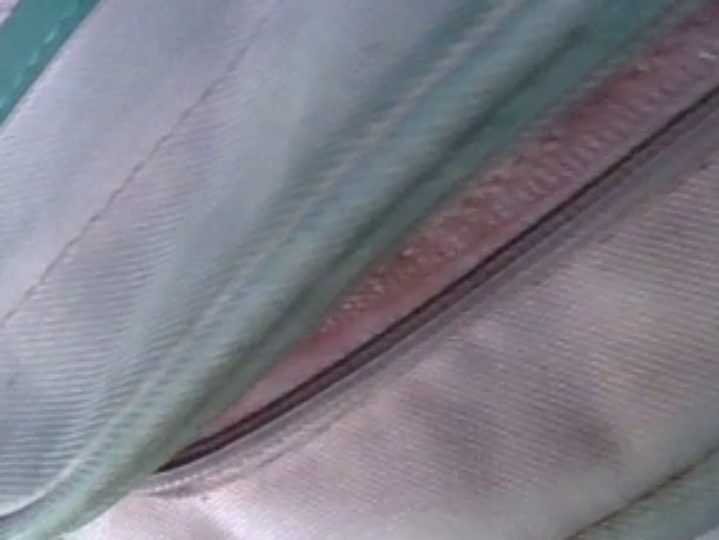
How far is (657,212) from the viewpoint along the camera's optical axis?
11.3 cm

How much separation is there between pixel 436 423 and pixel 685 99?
0.158 ft

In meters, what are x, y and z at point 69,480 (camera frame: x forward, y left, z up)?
(0.116, 0.035, -0.026)

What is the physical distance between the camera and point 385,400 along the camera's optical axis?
0.126 m

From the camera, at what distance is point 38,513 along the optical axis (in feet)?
0.382

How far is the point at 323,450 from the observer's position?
13.0cm

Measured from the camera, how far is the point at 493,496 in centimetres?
12.5

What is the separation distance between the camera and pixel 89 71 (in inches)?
4.65

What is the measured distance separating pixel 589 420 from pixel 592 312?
0.013 metres

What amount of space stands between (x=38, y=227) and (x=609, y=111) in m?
0.068

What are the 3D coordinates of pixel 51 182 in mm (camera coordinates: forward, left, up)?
(120, 38, 11)

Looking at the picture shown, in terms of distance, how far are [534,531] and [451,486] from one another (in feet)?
0.038

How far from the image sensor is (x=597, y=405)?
11.9 centimetres

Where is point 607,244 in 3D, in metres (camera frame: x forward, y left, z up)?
(0.115, -0.028, 0.003)

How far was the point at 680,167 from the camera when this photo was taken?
4.37 inches

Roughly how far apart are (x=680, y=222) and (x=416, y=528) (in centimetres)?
5.1

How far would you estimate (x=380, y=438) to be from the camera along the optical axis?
0.128 meters
